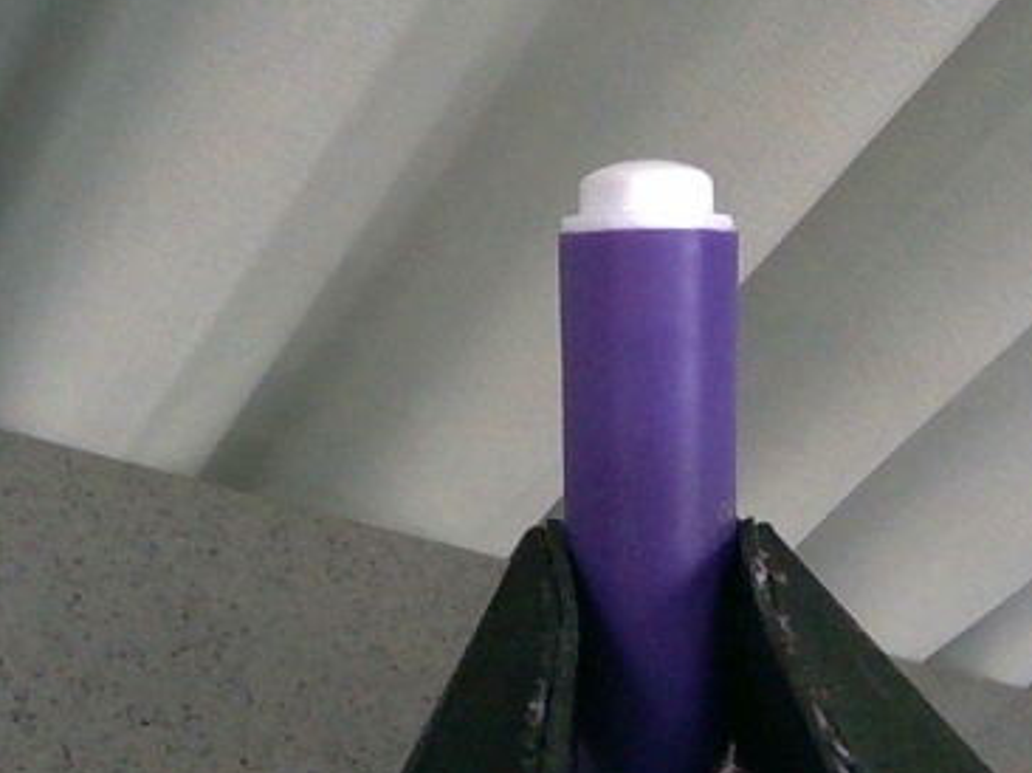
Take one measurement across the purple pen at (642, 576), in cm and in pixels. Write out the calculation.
Physical span ~ 1.2 cm
Edges: (579, 576), (723, 576)
Span in pixels = 723 - 579 = 144 px
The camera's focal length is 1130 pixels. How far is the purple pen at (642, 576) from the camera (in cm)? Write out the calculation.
Distance from the camera = focal length * physical span / span in pixels = 1130 * 1.2 / 144 = 9.4 cm
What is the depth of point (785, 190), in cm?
37.7
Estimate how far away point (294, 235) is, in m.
0.350
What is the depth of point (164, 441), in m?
0.393
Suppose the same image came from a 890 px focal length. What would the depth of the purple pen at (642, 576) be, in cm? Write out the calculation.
Distance from the camera = focal length * physical span / span in pixels = 890 * 1.2 / 144 = 7.4 cm
